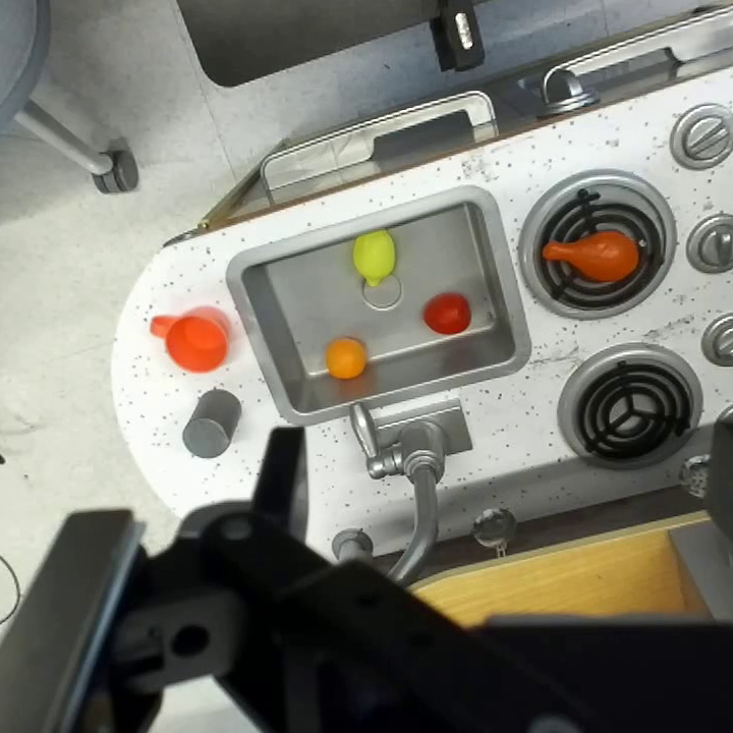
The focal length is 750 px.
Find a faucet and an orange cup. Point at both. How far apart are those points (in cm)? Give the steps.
Faucet: pixel (411, 459), depth ~ 66.7 cm
Orange cup: pixel (194, 332), depth ~ 65.2 cm
Offset across the image ~ 22.1 cm
Depth offset = 66.7 - 65.2 = 1.5 cm
Total distance = sqrt(offset across the image**2 + depth offset**2) = sqrt(22.1**2 + 1.5**2) = 22.2 cm
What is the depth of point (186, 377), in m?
0.727
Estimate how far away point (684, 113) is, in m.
0.605
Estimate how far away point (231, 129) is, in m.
1.171
